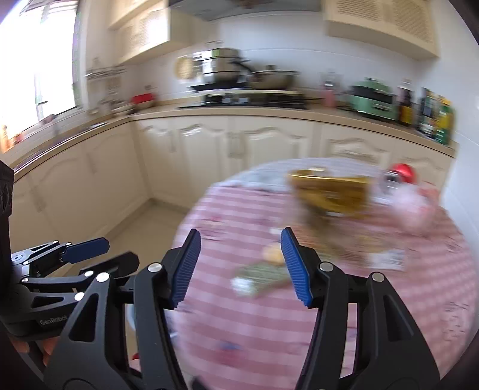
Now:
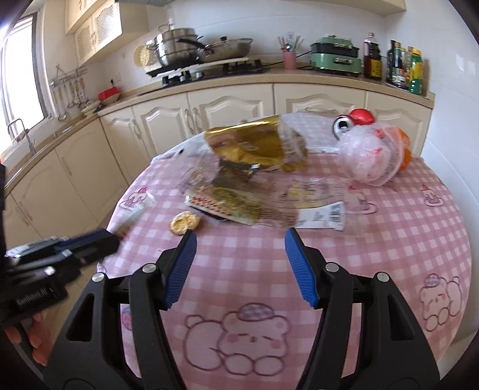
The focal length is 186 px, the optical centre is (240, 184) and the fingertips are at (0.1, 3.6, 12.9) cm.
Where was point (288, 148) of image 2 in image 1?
[364, 202]
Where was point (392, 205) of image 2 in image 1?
[426, 251]
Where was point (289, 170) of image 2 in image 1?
[357, 218]
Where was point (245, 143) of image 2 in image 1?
[327, 192]
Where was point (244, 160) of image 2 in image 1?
[322, 205]
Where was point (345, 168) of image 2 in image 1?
[396, 219]
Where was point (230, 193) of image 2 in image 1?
[317, 235]
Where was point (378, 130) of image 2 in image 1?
[424, 191]
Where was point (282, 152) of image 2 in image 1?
[358, 204]
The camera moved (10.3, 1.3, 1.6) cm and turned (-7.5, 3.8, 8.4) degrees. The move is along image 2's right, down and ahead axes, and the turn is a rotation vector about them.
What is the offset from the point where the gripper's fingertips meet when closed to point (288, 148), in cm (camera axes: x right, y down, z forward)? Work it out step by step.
Same point in image 1: (364, 202)
Lens distortion: too large to triangulate
Estimated depth ≈ 21.7 cm
Right of the camera ≈ 5.7 cm
Down from the camera ≈ -4.4 cm
From the fingertips = (right, down, depth) - fingertips = (5.7, -4.4, 21.7) - (0.1, 3.6, 12.9) = (5.6, -8.0, 8.8) cm
Would the fingertips close on that exact spot? no
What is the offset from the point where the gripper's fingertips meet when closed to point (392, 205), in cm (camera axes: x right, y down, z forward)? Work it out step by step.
Same point in image 1: (426, 251)
Lens distortion: too large to triangulate
Estimated depth ≈ 17.7 cm
Right of the camera ≈ 19.3 cm
Down from the camera ≈ 2.6 cm
From the fingertips = (right, down, depth) - fingertips = (19.3, 2.6, 17.7) - (0.1, 3.6, 12.9) = (19.2, -1.0, 4.8) cm
Would the fingertips close on that exact spot? no
